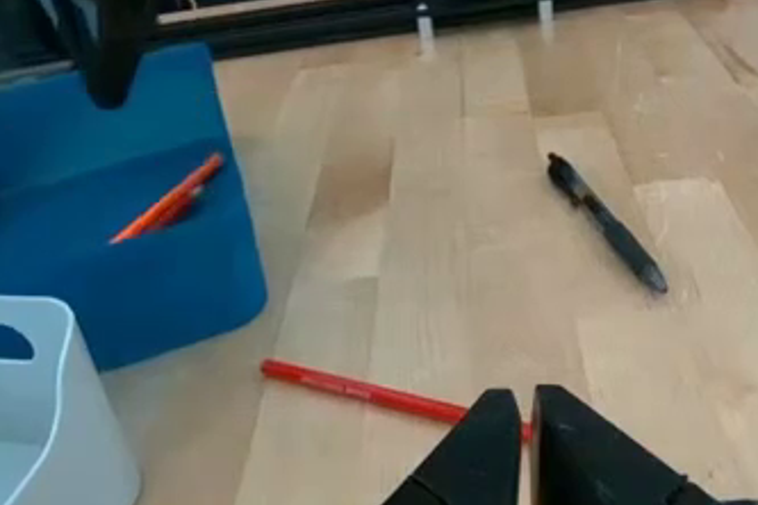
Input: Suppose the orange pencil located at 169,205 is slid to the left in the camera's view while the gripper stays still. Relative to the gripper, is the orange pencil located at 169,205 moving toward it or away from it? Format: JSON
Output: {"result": "away from it"}
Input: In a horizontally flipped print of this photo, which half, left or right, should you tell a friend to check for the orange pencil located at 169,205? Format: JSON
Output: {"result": "right"}
